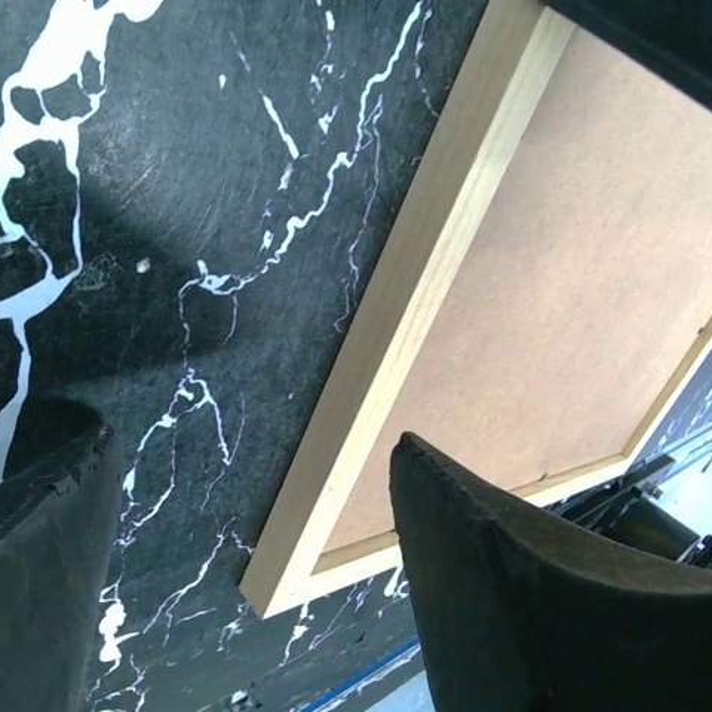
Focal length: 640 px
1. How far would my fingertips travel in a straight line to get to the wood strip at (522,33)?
4.4 inches
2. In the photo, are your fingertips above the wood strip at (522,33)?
no
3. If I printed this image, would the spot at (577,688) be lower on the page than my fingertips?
yes
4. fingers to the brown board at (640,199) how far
7.4 inches
